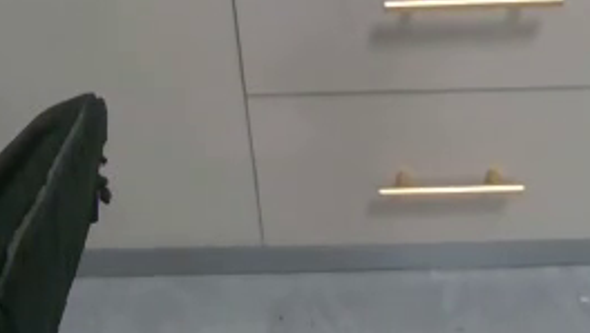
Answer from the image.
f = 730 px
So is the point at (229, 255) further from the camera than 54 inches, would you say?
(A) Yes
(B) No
(B)
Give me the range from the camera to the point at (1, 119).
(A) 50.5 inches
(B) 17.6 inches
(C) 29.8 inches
(C)
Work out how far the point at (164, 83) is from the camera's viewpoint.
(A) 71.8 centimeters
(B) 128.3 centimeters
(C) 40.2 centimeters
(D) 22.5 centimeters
(A)
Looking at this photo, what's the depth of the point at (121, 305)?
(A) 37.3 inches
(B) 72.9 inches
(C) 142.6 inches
(A)
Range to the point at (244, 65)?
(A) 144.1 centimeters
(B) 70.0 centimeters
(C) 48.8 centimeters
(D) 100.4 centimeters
(B)
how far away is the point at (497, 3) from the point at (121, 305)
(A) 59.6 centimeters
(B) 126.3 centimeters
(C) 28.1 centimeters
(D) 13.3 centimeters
(A)
